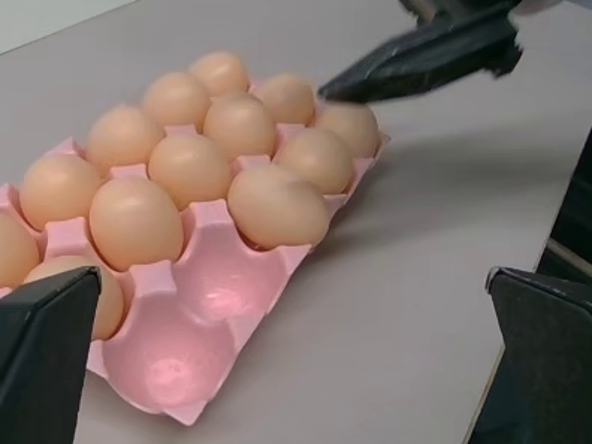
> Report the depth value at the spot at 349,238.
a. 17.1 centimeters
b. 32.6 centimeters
b. 32.6 centimeters
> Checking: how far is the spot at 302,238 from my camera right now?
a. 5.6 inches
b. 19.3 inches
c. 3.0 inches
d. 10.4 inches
d. 10.4 inches
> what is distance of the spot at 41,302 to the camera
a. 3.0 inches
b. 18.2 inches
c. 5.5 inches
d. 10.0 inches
a. 3.0 inches
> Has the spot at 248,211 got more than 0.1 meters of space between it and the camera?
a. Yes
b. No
a. Yes
